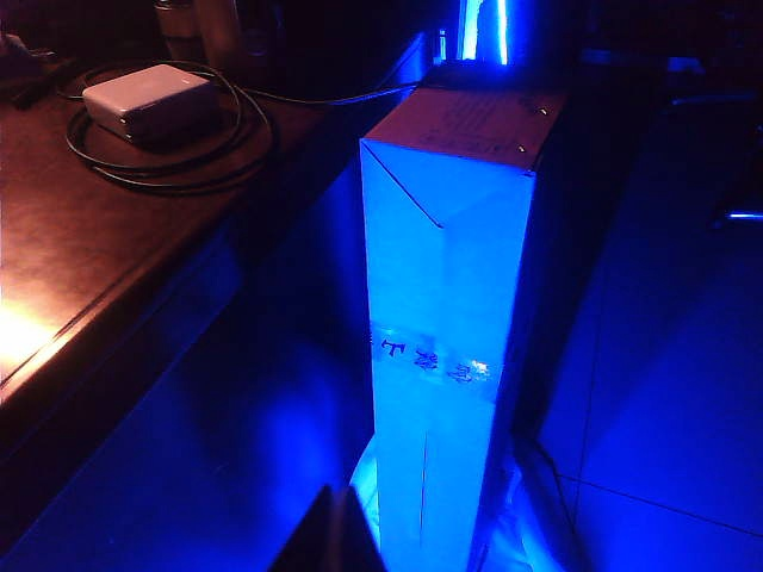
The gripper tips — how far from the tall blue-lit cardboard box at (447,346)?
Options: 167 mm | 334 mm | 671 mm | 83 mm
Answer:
334 mm
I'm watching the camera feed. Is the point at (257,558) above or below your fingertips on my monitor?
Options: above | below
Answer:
below
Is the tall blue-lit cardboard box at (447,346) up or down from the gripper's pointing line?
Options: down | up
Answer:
down
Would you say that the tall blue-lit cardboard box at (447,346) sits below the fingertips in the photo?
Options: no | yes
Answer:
no
